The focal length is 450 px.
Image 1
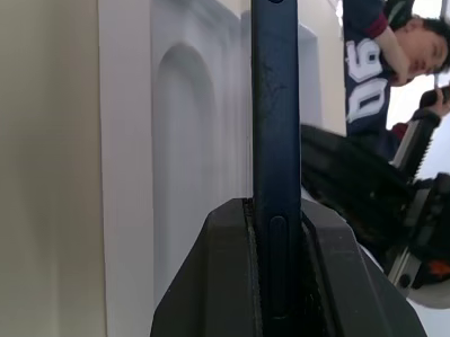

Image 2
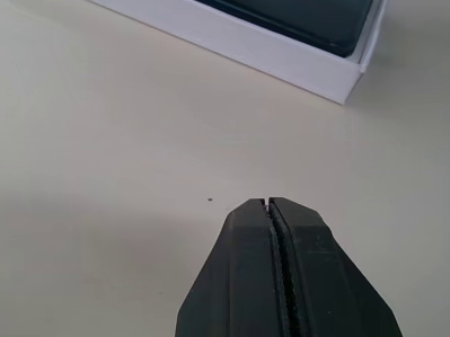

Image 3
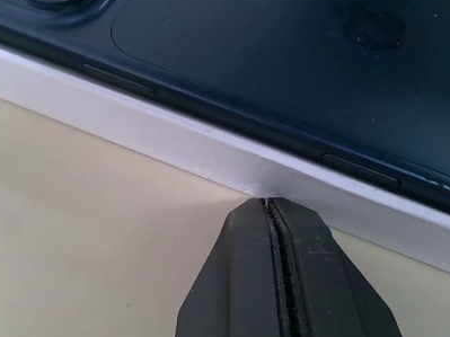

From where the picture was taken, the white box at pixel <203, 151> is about 0.09 m away.
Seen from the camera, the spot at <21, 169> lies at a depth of 0.10 m.
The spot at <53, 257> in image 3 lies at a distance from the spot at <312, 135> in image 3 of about 0.06 m.
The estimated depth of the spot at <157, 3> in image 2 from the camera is 0.20 m.
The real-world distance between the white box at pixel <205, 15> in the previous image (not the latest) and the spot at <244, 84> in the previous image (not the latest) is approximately 0.03 m.
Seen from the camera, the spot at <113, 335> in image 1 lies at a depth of 0.16 m.
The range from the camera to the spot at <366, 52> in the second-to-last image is 0.19 m.
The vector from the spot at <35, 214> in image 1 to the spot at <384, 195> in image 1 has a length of 0.14 m.
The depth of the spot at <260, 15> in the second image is 0.19 m.
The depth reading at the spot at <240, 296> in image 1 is 0.06 m.
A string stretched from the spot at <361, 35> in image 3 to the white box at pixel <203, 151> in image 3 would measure 0.05 m.
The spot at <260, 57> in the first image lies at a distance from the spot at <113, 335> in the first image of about 0.12 m.
